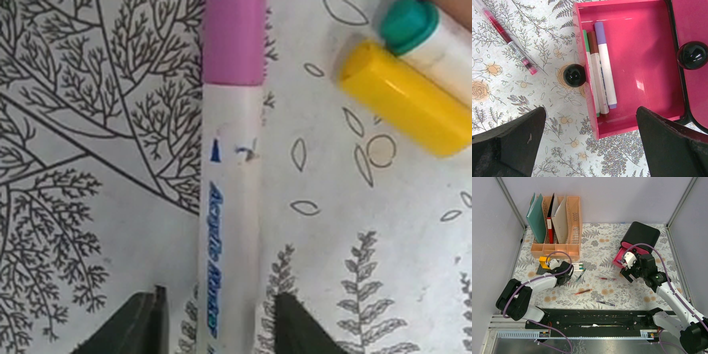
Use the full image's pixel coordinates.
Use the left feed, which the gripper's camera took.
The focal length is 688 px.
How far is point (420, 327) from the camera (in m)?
0.168
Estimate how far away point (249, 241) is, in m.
0.146
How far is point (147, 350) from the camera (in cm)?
11.5
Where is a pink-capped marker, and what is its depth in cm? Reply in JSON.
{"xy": [233, 142], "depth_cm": 13.9}
